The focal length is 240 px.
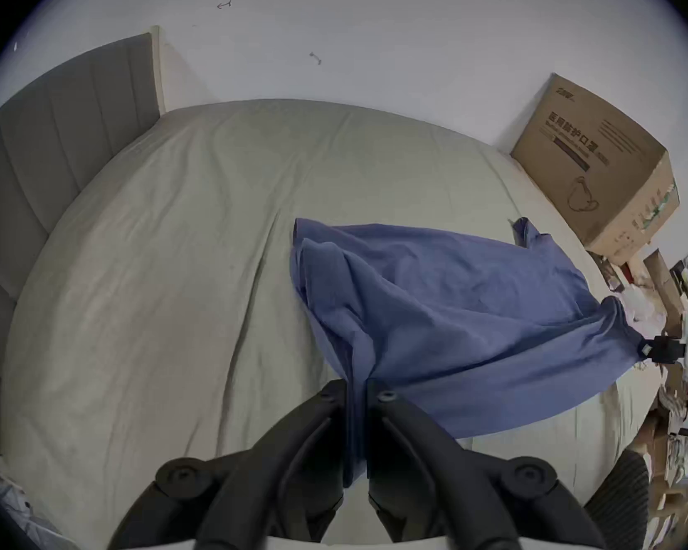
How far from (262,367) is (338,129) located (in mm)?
573

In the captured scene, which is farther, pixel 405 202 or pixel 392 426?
pixel 405 202

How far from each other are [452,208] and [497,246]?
0.11 metres

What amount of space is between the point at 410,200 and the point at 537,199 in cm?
56.9

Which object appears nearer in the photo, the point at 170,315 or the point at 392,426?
the point at 392,426

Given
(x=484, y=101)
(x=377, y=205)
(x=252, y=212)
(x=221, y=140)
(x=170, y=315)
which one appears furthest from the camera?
(x=484, y=101)

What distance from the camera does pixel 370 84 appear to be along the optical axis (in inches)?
26.05

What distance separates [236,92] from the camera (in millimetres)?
635

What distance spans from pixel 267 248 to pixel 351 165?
257 mm

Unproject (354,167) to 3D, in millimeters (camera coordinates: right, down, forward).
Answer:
(18, -208, 426)

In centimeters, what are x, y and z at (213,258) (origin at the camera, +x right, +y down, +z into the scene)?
(-15.8, -2.1, 26.0)

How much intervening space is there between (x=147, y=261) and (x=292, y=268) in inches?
7.86

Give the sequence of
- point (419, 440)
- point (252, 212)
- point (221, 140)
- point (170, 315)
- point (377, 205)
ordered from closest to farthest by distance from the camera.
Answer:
point (419, 440), point (170, 315), point (252, 212), point (377, 205), point (221, 140)

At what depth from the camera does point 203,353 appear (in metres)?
0.20

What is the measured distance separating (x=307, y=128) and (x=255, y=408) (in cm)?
59.5

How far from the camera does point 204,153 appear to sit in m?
0.40

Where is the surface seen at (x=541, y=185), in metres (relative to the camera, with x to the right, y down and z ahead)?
(0.790, -0.379, 0.693)

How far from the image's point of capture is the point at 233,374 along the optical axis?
0.629 ft

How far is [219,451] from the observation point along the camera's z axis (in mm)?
149

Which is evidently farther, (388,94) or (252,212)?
(388,94)

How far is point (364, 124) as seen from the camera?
59.6 centimetres

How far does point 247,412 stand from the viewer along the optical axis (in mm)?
175

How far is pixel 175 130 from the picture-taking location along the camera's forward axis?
0.48 m
